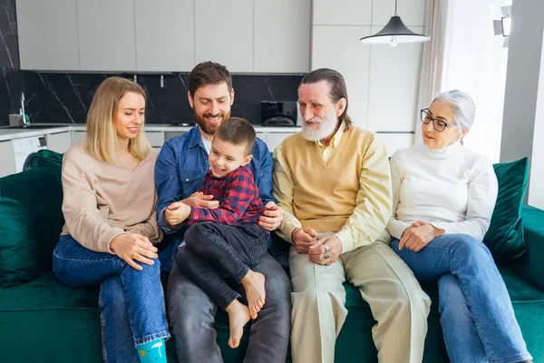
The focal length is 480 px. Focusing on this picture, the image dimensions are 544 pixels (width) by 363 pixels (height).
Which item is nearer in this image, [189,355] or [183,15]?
[189,355]

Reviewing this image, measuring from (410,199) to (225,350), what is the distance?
999mm

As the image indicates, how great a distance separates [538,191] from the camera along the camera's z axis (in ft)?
8.50

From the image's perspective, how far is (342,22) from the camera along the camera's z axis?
15.3ft

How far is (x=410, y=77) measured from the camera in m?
4.77

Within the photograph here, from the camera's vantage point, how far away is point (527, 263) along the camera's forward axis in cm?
198

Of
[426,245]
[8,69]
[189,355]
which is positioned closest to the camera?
[189,355]

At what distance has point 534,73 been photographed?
253 centimetres

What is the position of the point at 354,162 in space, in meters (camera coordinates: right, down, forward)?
(0.35, -0.08, 2.04)

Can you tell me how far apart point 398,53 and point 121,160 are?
3.51 metres

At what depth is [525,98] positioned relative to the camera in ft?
8.59

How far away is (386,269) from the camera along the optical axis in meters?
1.77

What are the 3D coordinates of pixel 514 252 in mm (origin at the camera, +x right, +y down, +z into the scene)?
(1016, 298, 2018)

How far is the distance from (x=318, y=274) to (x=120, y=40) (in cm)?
400

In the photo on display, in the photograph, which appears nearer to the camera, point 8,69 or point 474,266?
point 474,266

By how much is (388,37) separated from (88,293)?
2.34m

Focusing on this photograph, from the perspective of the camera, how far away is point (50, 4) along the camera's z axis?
485 centimetres

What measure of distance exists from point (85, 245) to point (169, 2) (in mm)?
3741

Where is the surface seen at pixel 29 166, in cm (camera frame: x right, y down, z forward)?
(-116, -7, 229)

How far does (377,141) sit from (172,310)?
111cm

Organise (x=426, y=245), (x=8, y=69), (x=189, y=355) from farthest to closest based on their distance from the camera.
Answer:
1. (x=8, y=69)
2. (x=426, y=245)
3. (x=189, y=355)

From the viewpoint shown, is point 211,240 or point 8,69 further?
point 8,69

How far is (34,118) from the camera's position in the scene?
530 cm
